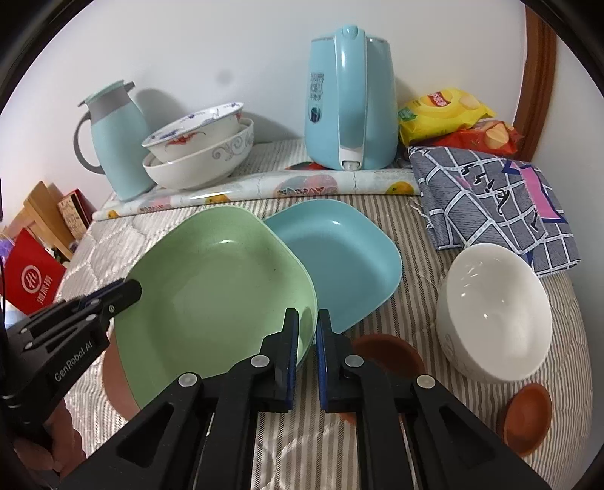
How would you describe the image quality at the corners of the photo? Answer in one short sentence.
The corners are dark, with the black edge of a wide-angle lens view showing.
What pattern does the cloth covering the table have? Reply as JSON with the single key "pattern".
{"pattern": "striped"}
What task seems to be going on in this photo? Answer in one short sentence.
A hand-held gripper seems to be picking up or moving a green plate.
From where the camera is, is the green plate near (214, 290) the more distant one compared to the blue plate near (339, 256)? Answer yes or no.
no
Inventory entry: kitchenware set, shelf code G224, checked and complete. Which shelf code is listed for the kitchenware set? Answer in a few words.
Shelf code G224
